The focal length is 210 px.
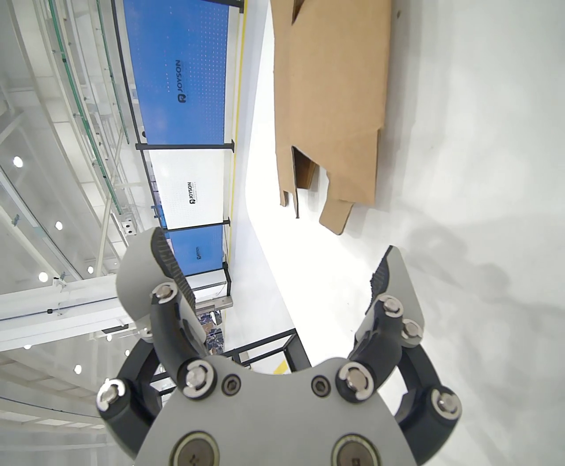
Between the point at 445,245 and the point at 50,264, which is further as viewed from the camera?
the point at 50,264

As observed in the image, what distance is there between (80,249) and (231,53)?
16.273 feet

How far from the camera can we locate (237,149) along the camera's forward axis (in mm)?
2547

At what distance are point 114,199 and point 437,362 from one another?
5.42 m

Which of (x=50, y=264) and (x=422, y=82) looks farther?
(x=50, y=264)

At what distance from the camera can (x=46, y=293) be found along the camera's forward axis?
3.34 m

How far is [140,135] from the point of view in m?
2.44

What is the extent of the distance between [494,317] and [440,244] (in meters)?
0.04

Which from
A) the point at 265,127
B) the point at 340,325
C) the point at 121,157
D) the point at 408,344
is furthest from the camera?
the point at 121,157

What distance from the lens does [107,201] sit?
420.8 cm

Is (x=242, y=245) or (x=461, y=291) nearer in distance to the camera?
(x=461, y=291)

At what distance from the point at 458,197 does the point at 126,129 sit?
15.138 ft

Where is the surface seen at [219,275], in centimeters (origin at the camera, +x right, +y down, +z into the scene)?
(-112.2, 74.6, 428.5)

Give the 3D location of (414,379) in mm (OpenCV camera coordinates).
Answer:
(51, 52, 74)

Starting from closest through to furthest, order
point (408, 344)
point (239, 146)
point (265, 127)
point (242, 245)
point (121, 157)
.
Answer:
point (408, 344), point (265, 127), point (239, 146), point (242, 245), point (121, 157)

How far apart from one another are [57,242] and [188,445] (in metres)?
5.72

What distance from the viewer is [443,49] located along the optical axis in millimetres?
84

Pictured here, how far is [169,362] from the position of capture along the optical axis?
6.6 cm

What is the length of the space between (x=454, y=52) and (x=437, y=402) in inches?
5.29

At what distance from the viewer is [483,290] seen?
0.286 ft

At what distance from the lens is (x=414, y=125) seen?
10.3cm

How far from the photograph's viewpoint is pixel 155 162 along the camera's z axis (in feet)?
8.55

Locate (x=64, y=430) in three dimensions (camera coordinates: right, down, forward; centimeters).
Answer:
(-345.9, 314.7, 297.1)
